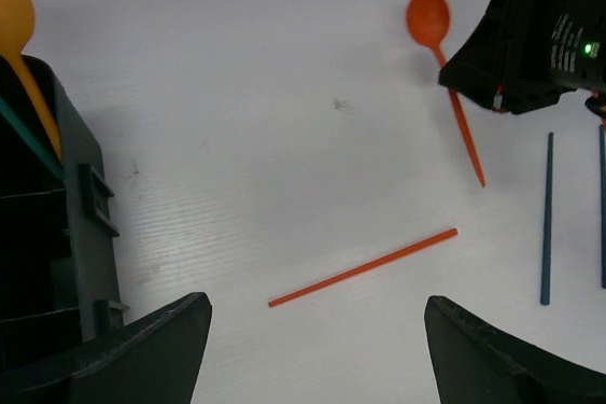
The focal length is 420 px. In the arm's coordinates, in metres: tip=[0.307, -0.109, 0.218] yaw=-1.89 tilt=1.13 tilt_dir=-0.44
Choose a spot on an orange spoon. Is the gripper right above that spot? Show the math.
Orange spoon: pixel (14, 23)
Where the gripper would land: (267, 332)
Gap right in the image ≈ -0.153 m
Gap up in the image ≈ 0.156 m
Image right, in the arm's axes = (cos(yaw), sin(yaw)) = (cos(-1.89), sin(-1.89)) = (-0.314, -0.949)
Image up, in the arm's axes = (-sin(yaw), cos(yaw)) = (0.949, -0.314)
Move = gap right × image right + gap up × image up = -0.153 × (-0.314, -0.949) + 0.156 × (0.949, -0.314) = (0.196, 0.096) m
Goal = tip + move = (0.307, -0.109) + (0.196, 0.096) = (0.503, -0.013) m
Distance to move = √(0.196² + 0.096²) = 0.218 m
Lined up (within 0.02 m)? 0.218 ≥ 0.02, so no
